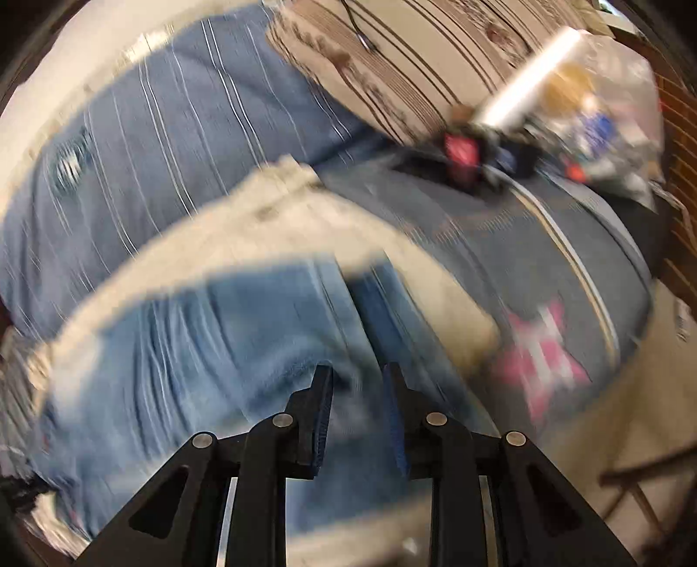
Please report the distance between the lens and the spot at pixel [438, 451]. Give it in centimetres.
Approximately 6.3cm
The spot at pixel [255, 439]: less than 8.9cm from camera?
Yep
Which is closer to where the photo was taken from, the spot at pixel [130, 213] or the spot at pixel [498, 120]?
The spot at pixel [498, 120]
What's the distance to the spot at pixel [239, 106] from the camera position in centimetres?
Approximately 35.7cm
Is it the spot at pixel [508, 175] or the spot at pixel [189, 204] that's closer to the camera?
The spot at pixel [508, 175]
What is the distance between the spot at pixel [255, 439] and the spot at pixel [130, 213], measured point to point in centimetres?
Approximately 52.9cm
